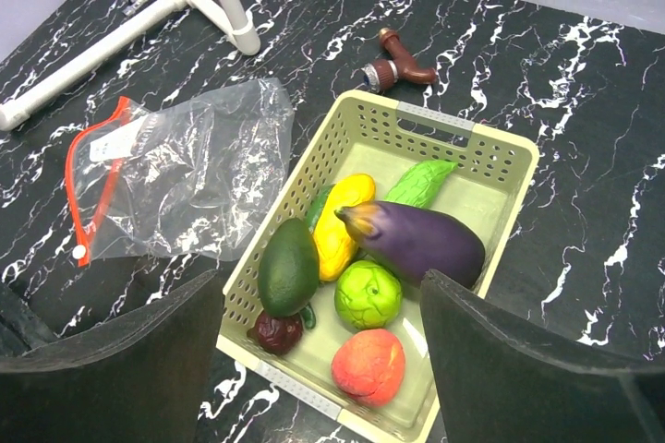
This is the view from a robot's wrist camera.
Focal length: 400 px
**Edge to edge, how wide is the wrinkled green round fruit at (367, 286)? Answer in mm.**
60

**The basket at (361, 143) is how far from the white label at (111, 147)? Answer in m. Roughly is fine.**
0.29

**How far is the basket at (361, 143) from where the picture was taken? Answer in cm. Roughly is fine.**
49

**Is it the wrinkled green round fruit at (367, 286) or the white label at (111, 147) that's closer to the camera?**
wrinkled green round fruit

